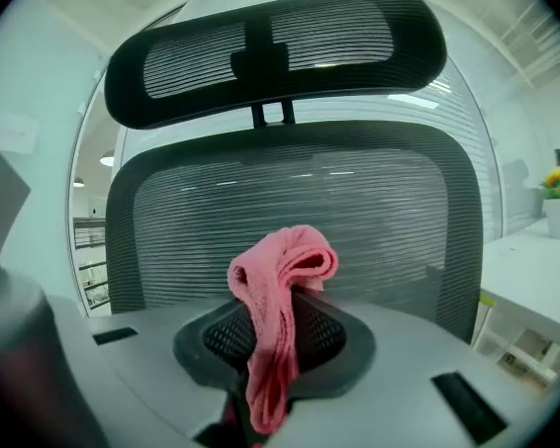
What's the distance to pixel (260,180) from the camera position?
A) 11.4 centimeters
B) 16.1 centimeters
B)
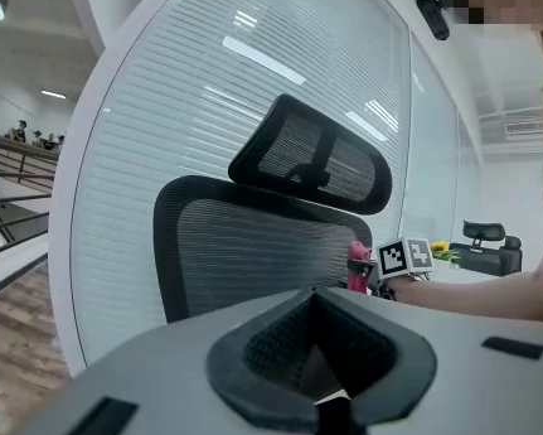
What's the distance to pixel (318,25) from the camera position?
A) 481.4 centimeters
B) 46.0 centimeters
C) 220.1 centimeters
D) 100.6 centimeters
B)
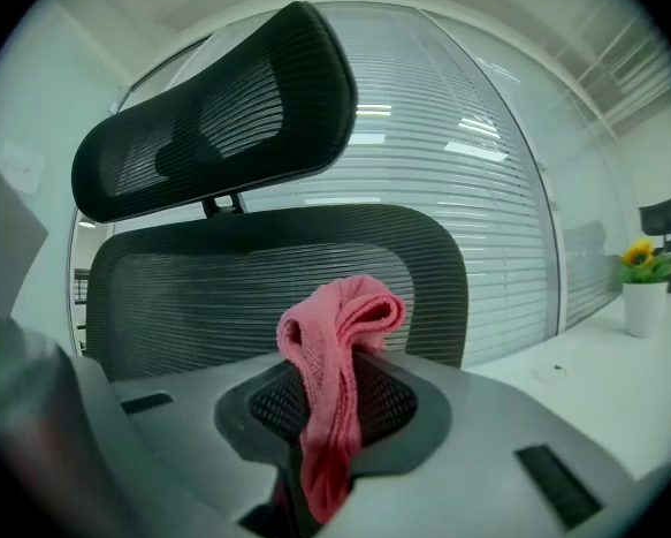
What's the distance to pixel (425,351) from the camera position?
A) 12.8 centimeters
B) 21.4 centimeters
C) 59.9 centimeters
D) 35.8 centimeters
A)
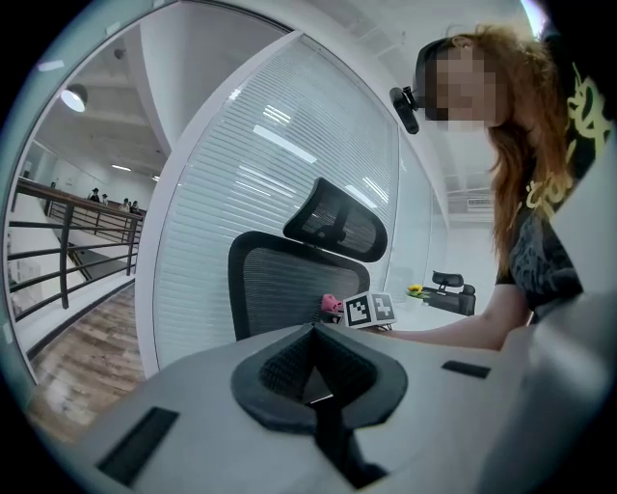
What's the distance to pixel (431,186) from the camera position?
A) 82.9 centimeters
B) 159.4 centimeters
B)
